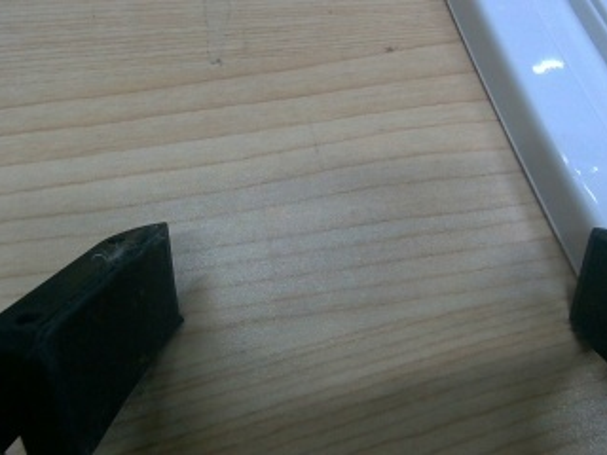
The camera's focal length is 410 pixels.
The range offset of pixel (209, 27) beyond pixel (562, 139) is 2.7 cm.
The vector from the wooden table located at (247, 143) to pixel (587, 122) has a length of 9.9 cm.
The estimated depth of the wooden table located at (247, 143) from the camera is 11.8 cm.
Judging by eye, pixel (196, 137) is 11.9 cm from the camera.
When the white lid located at (588, 124) and pixel (200, 433) are compared by camera distance, the farther is the white lid located at (588, 124).
